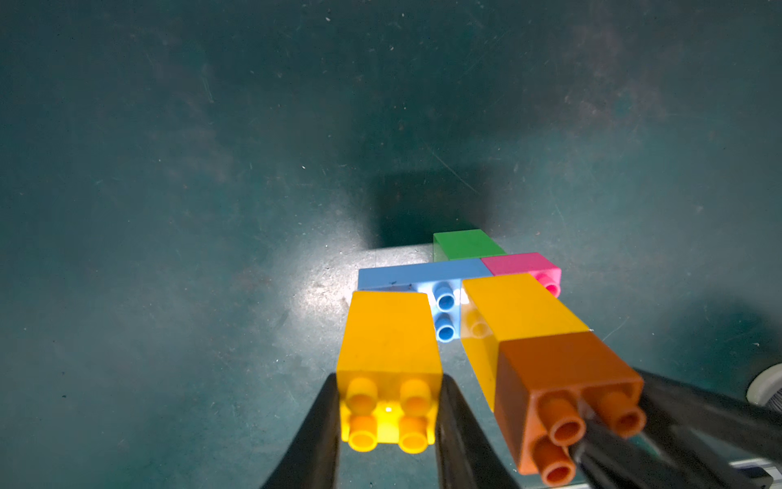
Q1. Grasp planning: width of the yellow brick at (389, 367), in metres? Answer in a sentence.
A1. Width-wise, the yellow brick at (389, 367) comes in at 0.032 m.

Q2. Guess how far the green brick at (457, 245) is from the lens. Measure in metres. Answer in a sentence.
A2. From the viewpoint of this photo, the green brick at (457, 245) is 0.157 m away.

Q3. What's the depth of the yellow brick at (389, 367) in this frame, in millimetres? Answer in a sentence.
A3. The z-distance from the camera to the yellow brick at (389, 367) is 82 mm.

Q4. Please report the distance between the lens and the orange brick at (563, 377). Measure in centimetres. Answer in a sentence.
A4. Measured from the camera, the orange brick at (563, 377) is 7.9 cm away.

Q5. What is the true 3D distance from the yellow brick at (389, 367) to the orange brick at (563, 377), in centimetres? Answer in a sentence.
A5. Taking depth into account, the yellow brick at (389, 367) and the orange brick at (563, 377) are 5.0 cm apart.

